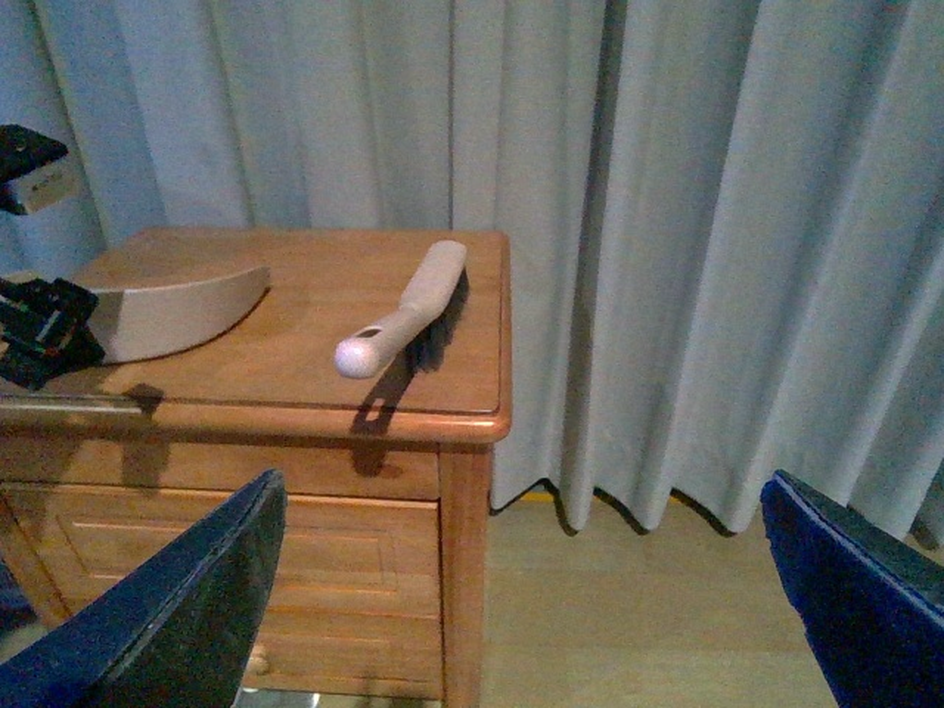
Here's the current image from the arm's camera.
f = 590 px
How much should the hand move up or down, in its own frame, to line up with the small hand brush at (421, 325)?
Down 120 millimeters

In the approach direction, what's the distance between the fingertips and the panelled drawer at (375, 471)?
281 millimeters

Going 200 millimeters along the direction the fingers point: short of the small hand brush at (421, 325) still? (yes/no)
Yes

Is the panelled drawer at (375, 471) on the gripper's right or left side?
Left

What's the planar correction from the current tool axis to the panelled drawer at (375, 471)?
Left 85 millimeters; down 237 millimeters

